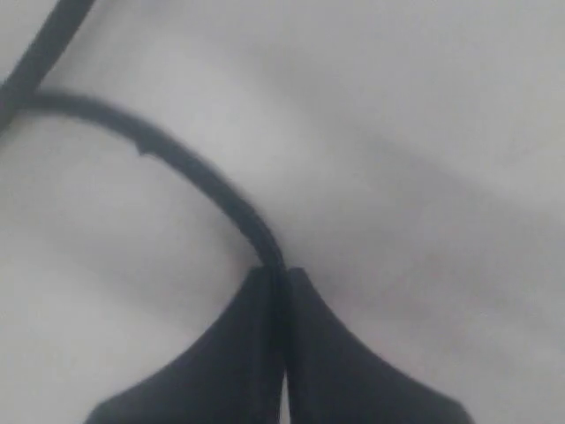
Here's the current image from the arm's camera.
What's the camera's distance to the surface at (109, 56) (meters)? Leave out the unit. 0.118
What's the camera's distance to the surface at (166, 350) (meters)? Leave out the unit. 0.141
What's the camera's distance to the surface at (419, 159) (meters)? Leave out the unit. 0.114
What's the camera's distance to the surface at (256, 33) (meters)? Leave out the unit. 0.113
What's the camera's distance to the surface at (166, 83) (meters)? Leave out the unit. 0.120
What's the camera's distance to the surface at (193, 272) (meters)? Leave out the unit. 0.132
